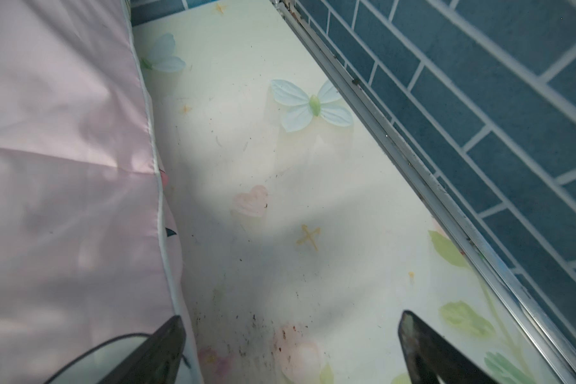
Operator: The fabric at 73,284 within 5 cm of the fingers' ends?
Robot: No
